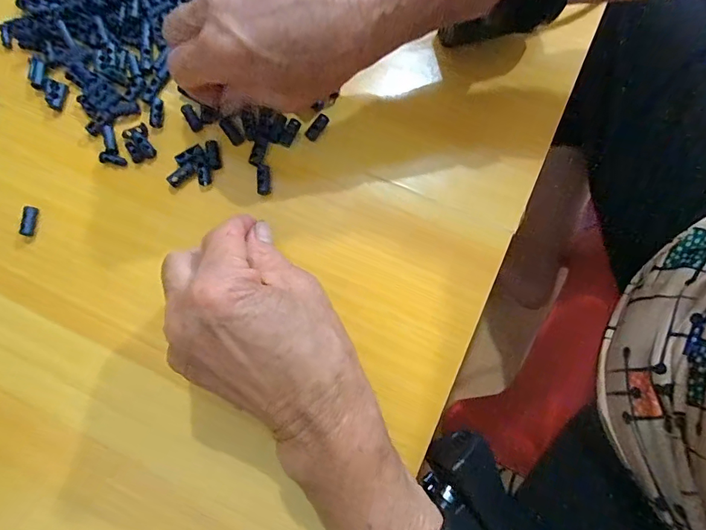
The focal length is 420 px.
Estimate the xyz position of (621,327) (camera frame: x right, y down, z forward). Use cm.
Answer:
(20.7, 4.8, 32.7)

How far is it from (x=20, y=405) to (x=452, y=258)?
271 millimetres

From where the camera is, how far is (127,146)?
0.280 metres

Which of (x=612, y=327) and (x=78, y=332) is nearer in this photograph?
(x=78, y=332)

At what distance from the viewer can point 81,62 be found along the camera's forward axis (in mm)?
293

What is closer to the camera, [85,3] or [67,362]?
[67,362]

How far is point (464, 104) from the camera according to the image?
28.6 cm

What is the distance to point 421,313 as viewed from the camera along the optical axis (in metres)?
0.252

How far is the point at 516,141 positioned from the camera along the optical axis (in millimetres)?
276

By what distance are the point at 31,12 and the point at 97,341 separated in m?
0.247

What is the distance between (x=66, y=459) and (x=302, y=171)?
0.217 m

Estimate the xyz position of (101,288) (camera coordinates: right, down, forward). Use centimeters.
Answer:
(-15.6, 1.5, 26.2)

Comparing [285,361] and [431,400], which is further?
[431,400]

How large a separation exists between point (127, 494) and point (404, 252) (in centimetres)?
20.9

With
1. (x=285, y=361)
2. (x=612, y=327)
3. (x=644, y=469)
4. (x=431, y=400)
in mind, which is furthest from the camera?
(x=612, y=327)

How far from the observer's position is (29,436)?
0.244 m

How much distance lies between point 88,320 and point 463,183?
0.248 meters

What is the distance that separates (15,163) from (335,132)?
0.709ft

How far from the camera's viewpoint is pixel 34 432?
0.244 m

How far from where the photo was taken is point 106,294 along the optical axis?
0.858 ft

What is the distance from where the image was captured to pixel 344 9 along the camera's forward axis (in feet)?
0.671

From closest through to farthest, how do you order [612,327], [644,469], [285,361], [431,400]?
[285,361] < [431,400] < [644,469] < [612,327]

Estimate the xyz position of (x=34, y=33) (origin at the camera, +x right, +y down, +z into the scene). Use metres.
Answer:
(-0.226, -0.164, 0.300)
